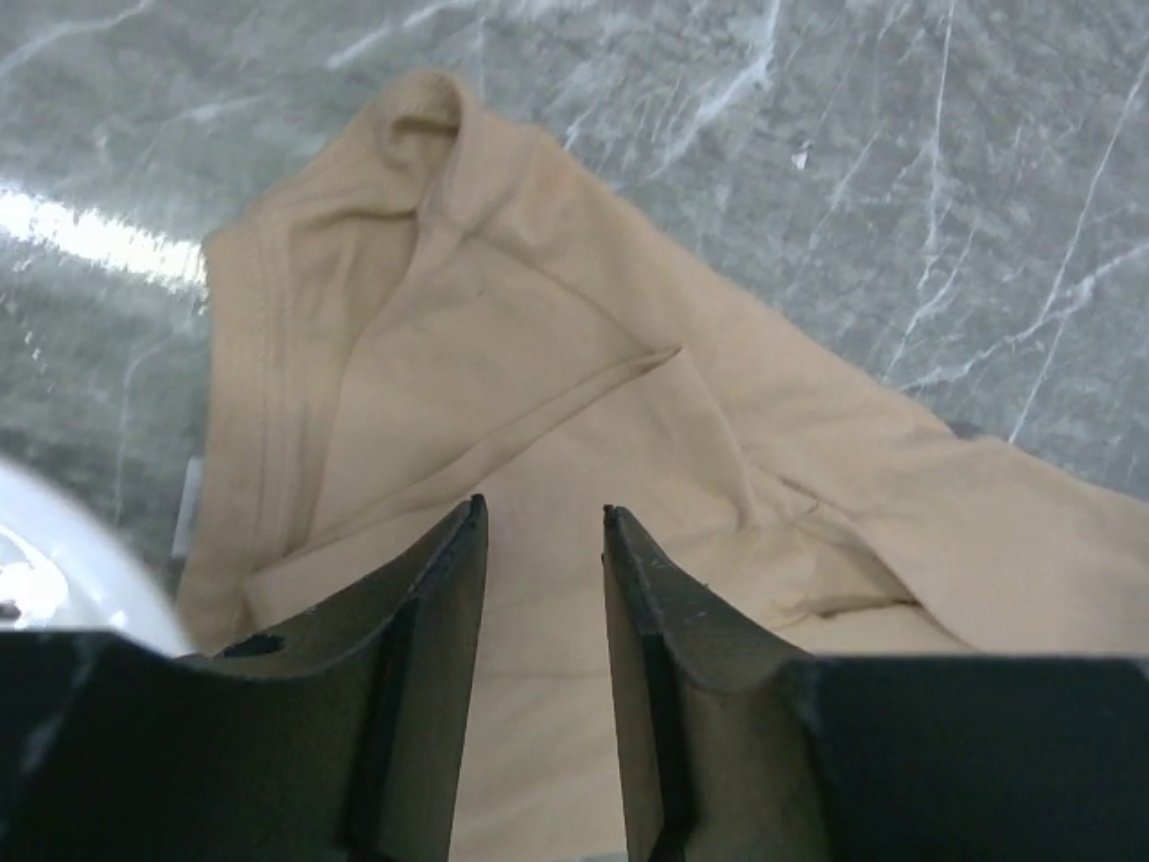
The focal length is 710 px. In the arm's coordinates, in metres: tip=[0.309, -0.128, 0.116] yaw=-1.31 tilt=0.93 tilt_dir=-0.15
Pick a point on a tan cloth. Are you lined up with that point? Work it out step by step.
Tan cloth: at (453, 322)
Spot straight below the gripper: (413, 471)
Offset right in the picture ≈ 0.013 m
Offset up in the picture ≈ 0.051 m
Picture right, in the arm's axes = (cos(yaw), sin(yaw)) = (cos(-1.31), sin(-1.31)) = (0.258, -0.966)
Picture up, in the arm's axes = (-sin(yaw), cos(yaw)) = (0.966, 0.258)
Move = offset right × picture right + offset up × picture up = 0.013 × (0.258, -0.966) + 0.051 × (0.966, 0.258) = (0.053, 0.001) m
New position = tip + move = (0.309, -0.128) + (0.053, 0.001) = (0.362, -0.127) m
Length of the move = √(0.053² + 0.001²) = 0.053 m
Lined up (within 0.02 m)? 0.053 ≥ 0.02, so no
